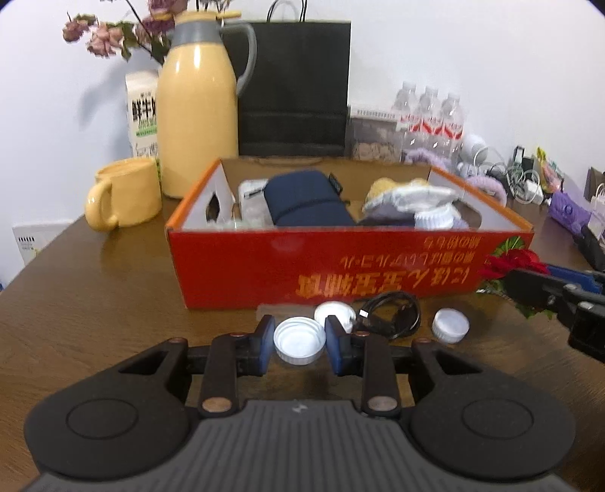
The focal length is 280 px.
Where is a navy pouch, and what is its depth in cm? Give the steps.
Position in the image: (301, 198)
Opposite edges: (265, 198), (339, 197)
Size in the image = √((339 - 265)² + (198 - 197)²) = 74 px
True size ≈ 7.1 cm
Depth = focal length · true size / size in the image = 280 · 7.1 / 74 = 26.9 cm
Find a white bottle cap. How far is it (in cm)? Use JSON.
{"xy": [450, 325], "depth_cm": 18.9}
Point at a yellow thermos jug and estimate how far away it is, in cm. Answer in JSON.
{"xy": [198, 93], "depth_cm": 34.6}
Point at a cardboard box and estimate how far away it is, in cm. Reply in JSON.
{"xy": [297, 265], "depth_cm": 19.2}
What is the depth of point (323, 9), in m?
0.47
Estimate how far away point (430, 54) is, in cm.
51.4
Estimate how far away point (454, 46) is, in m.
0.49
